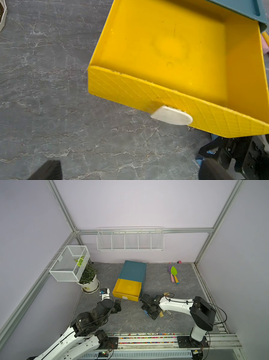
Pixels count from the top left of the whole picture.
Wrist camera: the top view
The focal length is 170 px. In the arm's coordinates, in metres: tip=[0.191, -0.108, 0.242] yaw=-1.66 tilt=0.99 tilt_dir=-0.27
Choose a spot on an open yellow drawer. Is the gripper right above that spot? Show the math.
Open yellow drawer: pixel (145, 89)
Spot straight below the gripper: (91, 169)
Gap right in the image ≈ 0.024 m
Gap up in the image ≈ 0.057 m
Image right, in the arm's axes = (cos(yaw), sin(yaw)) = (cos(-1.66), sin(-1.66)) = (-0.089, -0.996)
Image up, in the arm's axes = (-sin(yaw), cos(yaw)) = (0.996, -0.089)
Move = gap right × image right + gap up × image up = 0.024 × (-0.089, -0.996) + 0.057 × (0.996, -0.089) = (0.055, -0.029) m
Goal = tip + move = (0.191, -0.108) + (0.055, -0.029) = (0.246, -0.137) m
Distance to move = √(0.055² + (-0.029)²) = 0.062 m
Lined up (within 0.02 m)? 0.062 ≥ 0.02, so no
